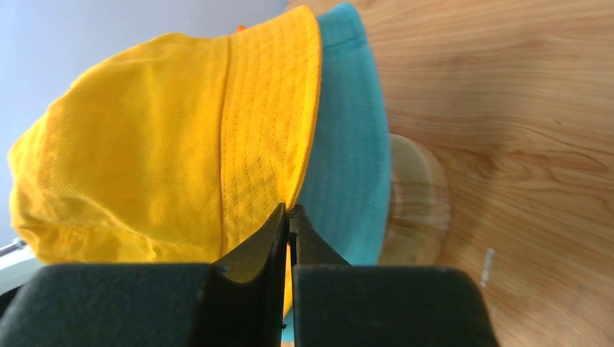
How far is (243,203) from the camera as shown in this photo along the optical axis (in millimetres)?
150

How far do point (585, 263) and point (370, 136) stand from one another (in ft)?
0.447

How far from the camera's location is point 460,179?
0.248 meters

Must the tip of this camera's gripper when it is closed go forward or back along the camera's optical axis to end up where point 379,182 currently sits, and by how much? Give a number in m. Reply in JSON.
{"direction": "forward", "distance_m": 0.025}

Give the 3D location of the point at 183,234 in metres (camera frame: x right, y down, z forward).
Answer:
(-0.060, 0.031, 0.154)

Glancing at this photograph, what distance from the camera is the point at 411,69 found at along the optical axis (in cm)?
32.8

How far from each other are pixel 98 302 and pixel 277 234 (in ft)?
0.239

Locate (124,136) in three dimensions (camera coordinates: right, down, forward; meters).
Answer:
(-0.096, -0.019, 0.166)

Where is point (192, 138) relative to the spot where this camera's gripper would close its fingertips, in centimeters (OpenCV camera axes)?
(-5.2, -3.7, 1.4)

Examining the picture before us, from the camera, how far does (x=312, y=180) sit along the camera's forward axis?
0.551ft

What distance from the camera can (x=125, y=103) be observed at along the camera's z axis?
0.170 metres

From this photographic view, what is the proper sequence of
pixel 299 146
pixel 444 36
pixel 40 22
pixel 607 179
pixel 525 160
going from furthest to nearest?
1. pixel 40 22
2. pixel 444 36
3. pixel 525 160
4. pixel 607 179
5. pixel 299 146

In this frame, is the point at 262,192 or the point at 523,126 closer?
the point at 262,192

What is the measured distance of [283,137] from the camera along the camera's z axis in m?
0.148

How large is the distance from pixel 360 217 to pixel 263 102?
3.22 inches

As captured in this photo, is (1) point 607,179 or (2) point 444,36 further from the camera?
(2) point 444,36

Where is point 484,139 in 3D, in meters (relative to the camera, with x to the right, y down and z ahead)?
(0.139, -0.024, 0.237)

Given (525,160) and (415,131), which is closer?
(525,160)

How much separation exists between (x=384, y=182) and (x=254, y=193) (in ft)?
0.239

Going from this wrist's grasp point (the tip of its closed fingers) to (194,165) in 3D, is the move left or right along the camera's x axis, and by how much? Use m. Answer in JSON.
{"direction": "left", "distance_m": 0.050}

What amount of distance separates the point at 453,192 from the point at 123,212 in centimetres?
23.2

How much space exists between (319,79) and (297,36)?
34 mm

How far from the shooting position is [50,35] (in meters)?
0.669

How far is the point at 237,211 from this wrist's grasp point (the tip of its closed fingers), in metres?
0.026

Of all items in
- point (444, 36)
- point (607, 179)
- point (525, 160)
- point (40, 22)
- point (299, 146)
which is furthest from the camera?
point (40, 22)

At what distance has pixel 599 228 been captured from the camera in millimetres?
167

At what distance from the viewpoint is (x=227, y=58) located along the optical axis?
176mm
